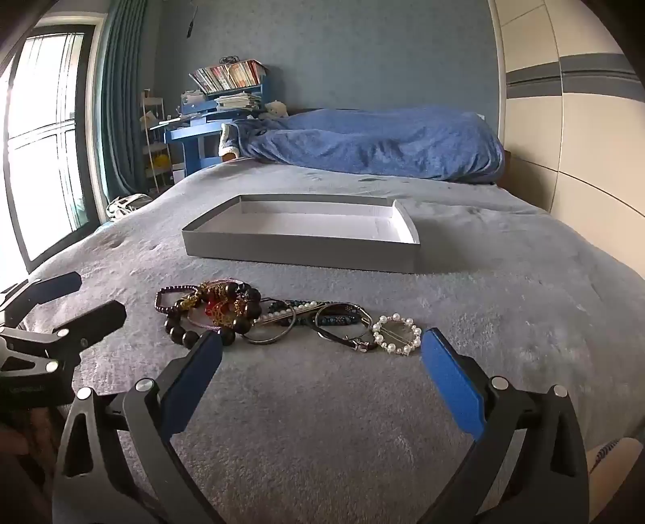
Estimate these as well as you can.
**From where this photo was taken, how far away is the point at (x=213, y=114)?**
1327 millimeters

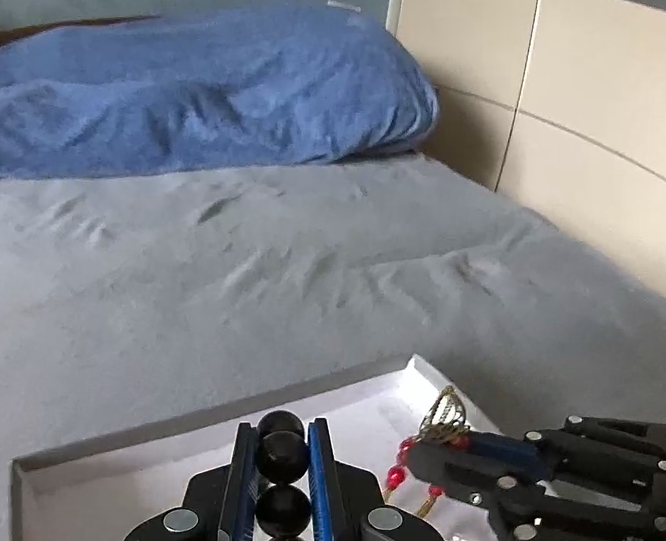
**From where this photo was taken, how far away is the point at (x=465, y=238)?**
668 millimeters

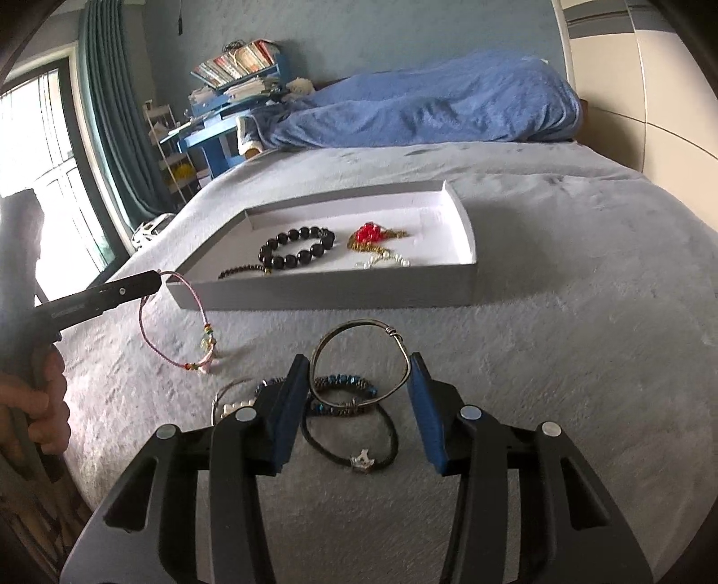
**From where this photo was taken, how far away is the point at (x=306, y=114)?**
954 millimeters

